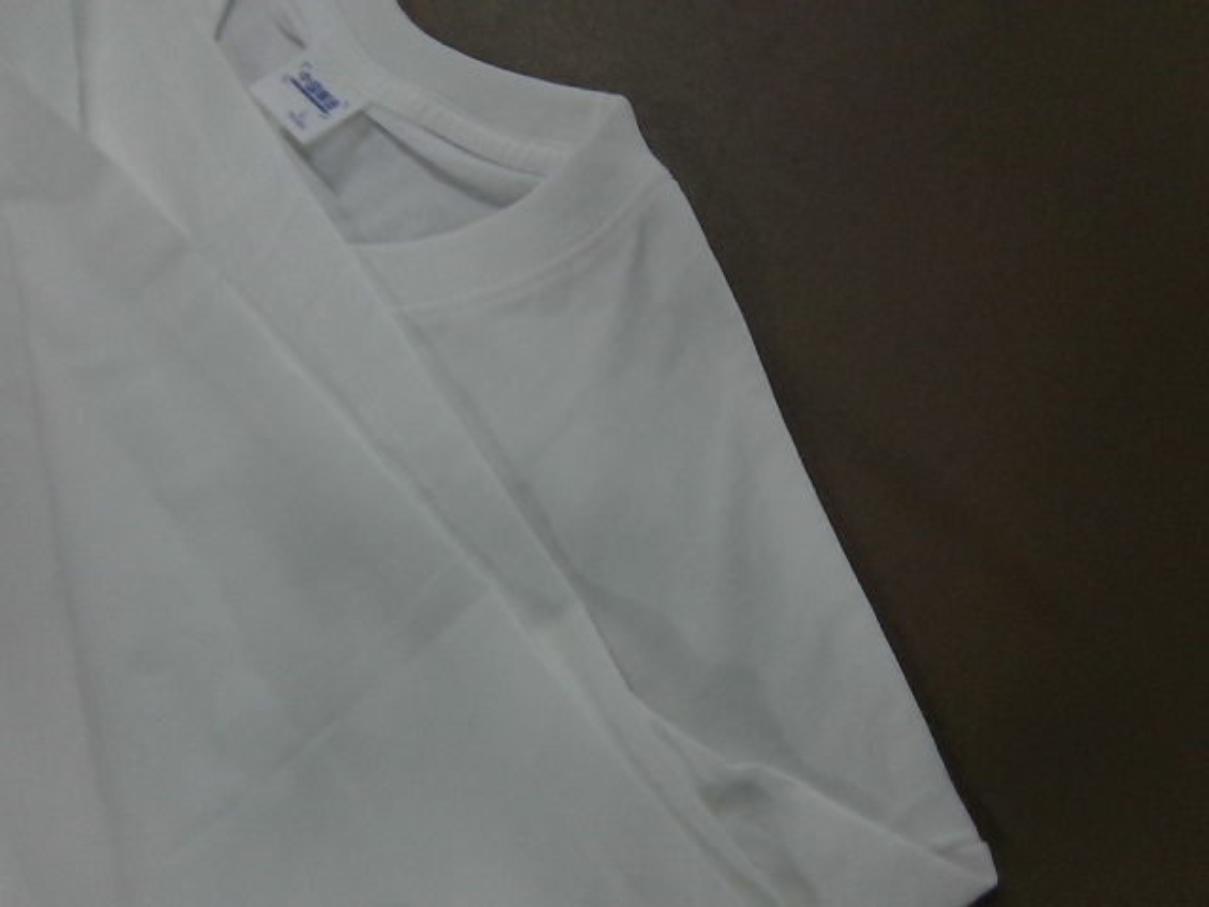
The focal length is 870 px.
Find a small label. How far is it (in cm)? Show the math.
Pixel: (308, 95)
Edge pixels: (275, 118), (342, 72)
Size in pixels = √((342 - 275)² + (118 - 72)²) = 81 px
True size ≈ 2.5 cm
Depth = focal length · true size / size in pixels = 870 · 2.5 / 81 = 26.9 cm
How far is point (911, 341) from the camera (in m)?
0.212
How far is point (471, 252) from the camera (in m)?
0.243
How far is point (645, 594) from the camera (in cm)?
21.4
